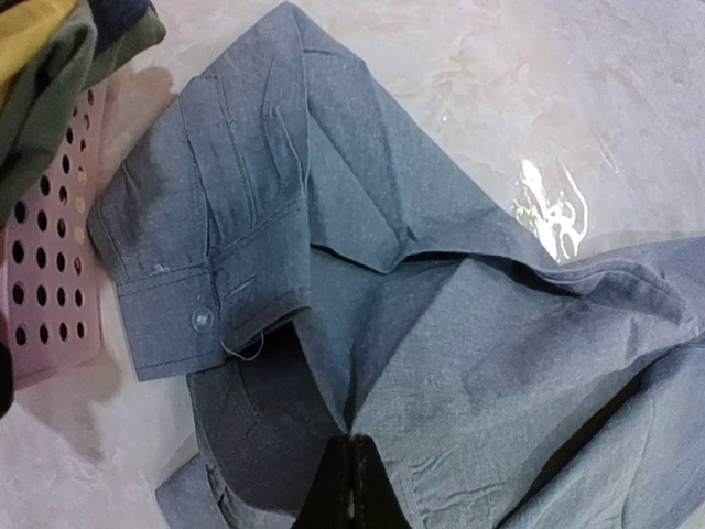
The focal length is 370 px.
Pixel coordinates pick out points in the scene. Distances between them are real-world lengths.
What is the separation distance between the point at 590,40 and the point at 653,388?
0.892 ft

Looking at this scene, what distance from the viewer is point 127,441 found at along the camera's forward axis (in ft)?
0.515

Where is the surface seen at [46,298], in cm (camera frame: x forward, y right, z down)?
(11.4, -12.0, 1.5)

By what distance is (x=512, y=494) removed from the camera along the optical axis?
17.6 cm

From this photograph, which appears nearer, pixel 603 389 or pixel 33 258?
pixel 33 258

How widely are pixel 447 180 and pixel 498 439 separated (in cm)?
14.5

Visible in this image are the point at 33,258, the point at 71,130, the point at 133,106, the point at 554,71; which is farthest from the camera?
the point at 554,71

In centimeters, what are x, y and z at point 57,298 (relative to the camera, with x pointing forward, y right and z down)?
(12.3, -12.2, 1.6)

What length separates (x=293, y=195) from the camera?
0.170m

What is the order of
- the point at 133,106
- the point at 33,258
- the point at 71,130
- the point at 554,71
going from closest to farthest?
the point at 33,258, the point at 71,130, the point at 133,106, the point at 554,71

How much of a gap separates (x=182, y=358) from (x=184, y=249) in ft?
0.173

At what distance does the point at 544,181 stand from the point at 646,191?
4.14 inches

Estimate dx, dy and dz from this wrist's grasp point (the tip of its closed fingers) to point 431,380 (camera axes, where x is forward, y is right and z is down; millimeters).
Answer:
(72, 37, 3)

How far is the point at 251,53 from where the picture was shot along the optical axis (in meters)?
0.181

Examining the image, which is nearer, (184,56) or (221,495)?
(221,495)

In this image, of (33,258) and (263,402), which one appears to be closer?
(33,258)

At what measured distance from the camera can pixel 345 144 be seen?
0.184m

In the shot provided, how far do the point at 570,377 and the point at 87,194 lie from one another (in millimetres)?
276

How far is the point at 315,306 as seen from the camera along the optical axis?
165 millimetres

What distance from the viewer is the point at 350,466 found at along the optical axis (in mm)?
77

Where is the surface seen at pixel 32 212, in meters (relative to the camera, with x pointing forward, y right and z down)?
(0.107, -0.121, -0.018)

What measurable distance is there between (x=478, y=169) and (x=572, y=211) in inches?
2.75

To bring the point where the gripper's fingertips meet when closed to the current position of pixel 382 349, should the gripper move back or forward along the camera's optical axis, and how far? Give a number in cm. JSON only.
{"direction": "forward", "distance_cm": 6.9}

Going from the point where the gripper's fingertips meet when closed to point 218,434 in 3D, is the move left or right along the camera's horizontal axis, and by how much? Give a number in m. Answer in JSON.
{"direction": "left", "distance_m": 0.063}

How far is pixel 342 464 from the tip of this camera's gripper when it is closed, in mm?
18

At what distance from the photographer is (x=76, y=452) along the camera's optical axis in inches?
5.94

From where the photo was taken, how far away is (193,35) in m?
0.188
